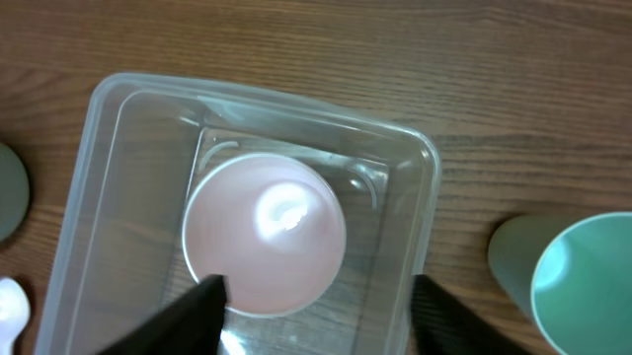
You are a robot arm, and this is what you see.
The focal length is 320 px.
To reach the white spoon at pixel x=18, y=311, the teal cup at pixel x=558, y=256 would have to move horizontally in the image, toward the left.
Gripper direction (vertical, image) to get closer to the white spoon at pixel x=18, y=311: down.
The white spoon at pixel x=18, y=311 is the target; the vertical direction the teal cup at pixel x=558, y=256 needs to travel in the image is down.
